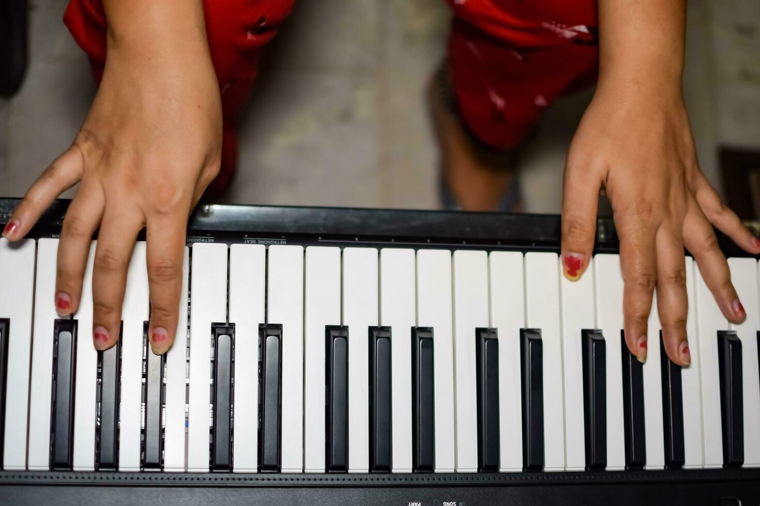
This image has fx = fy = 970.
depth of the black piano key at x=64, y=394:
57.0 cm
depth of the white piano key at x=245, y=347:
58.5 cm
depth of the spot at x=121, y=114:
56.6 cm
